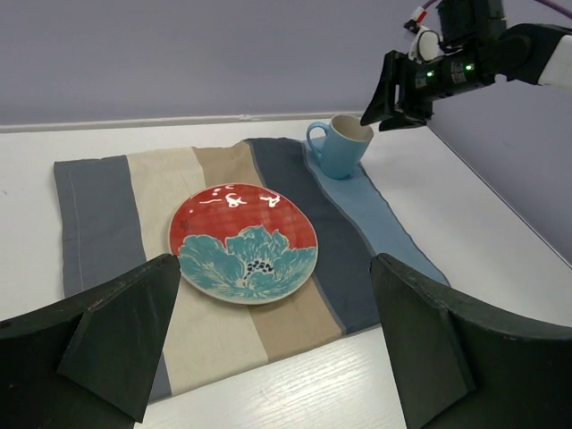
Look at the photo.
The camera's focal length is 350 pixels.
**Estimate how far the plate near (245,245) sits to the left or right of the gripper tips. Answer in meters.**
Probably 0.058 m to the left.

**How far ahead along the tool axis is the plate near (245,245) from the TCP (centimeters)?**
Close to 21.7 cm.

